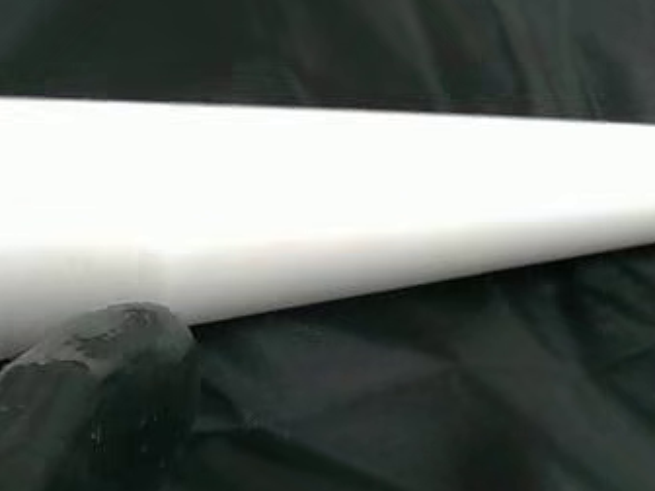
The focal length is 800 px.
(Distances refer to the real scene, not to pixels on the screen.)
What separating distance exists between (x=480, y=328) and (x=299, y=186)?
0.047 metres

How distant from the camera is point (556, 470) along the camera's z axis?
127 millimetres

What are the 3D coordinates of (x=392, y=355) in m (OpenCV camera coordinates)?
(0.011, 0.019, 0.133)

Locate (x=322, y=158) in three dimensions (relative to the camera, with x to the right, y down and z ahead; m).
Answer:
(-0.001, -0.013, 0.122)

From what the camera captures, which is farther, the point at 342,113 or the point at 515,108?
the point at 515,108

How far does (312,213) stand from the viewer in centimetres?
12.0

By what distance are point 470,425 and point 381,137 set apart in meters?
0.049

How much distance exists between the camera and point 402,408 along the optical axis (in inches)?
5.01

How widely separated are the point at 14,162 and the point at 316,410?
5.6cm

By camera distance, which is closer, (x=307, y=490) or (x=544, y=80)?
(x=307, y=490)

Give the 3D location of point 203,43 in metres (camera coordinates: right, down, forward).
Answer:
(-0.023, -0.038, 0.153)

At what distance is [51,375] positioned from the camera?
2.83 inches

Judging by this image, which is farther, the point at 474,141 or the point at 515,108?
the point at 515,108

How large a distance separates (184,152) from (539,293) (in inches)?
3.03

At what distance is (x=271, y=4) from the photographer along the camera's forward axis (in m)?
0.164

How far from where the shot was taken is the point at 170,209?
0.363 ft

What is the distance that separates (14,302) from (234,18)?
8.3 cm

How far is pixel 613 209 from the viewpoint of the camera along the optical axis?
15.1 centimetres

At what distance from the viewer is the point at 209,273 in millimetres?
112

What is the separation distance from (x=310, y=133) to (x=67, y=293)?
4.4 centimetres

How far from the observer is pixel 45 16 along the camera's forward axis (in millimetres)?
136
